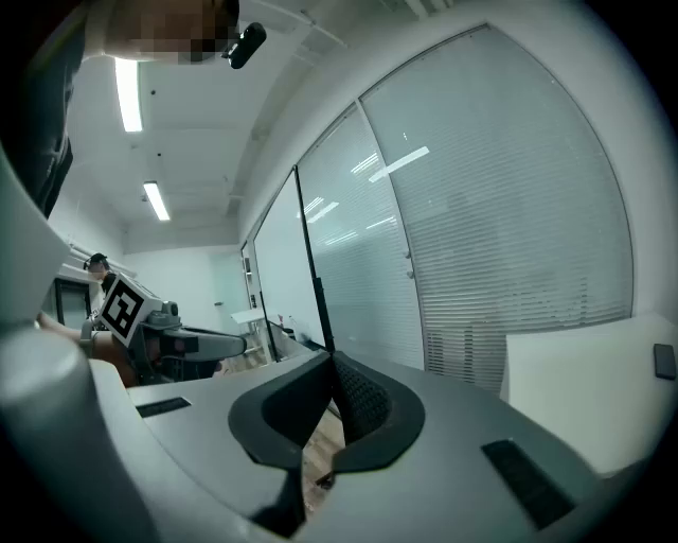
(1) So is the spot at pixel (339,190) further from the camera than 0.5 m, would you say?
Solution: yes
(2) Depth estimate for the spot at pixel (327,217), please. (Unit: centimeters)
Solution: 130.3 cm
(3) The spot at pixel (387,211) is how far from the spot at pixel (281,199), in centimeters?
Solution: 65.3 cm
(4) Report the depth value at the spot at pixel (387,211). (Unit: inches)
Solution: 35.9 in
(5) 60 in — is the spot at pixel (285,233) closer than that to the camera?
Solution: yes
